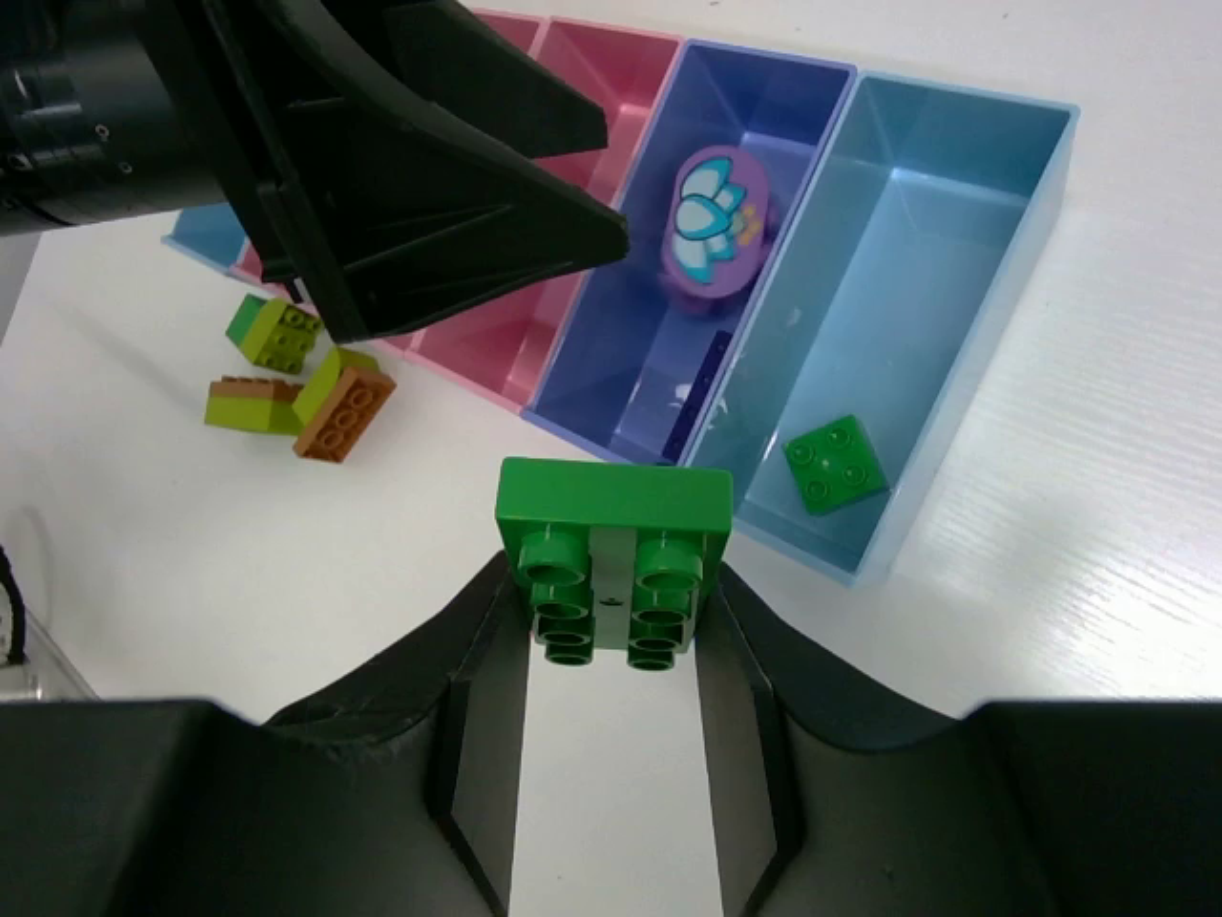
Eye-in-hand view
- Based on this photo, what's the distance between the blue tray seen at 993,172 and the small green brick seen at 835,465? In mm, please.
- I get 128 mm.
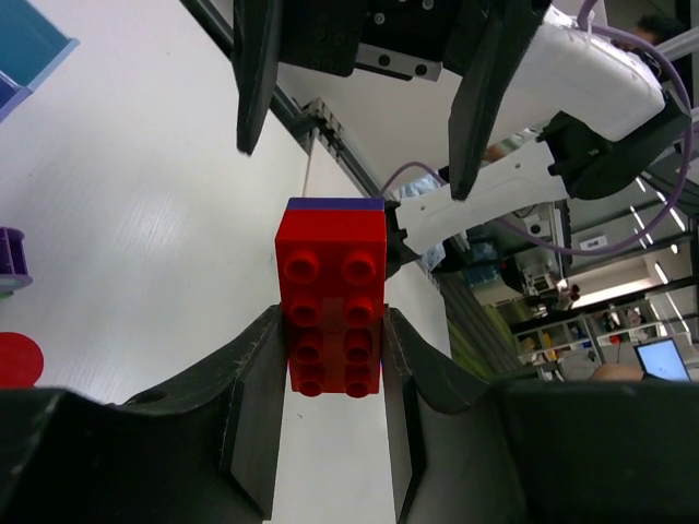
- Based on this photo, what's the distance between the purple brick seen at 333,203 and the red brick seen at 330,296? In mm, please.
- I get 31 mm.
